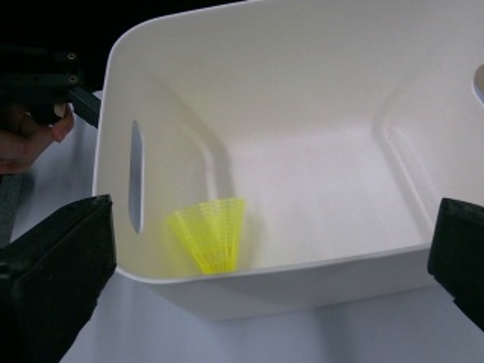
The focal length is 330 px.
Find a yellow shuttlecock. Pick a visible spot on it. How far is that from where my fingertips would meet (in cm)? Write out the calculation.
Where the fingertips would meet: pixel (264, 206), depth ≈ 11.2 cm
Yellow shuttlecock: pixel (206, 224), depth ≈ 24.7 cm
Forward = object depth - fingertip depth = 24.7 - 11.2 = 13.5 cm
Right of the fingertips ≈ -3.2 cm
Down from the fingertips ≈ 2.3 cm
Total distance = √(forward² + right² + down²) = √(13.5² + (-3.2)² + 2.3²) = 14.1 cm
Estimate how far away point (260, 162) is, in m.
0.326
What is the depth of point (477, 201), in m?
0.254
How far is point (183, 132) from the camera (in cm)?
30.3
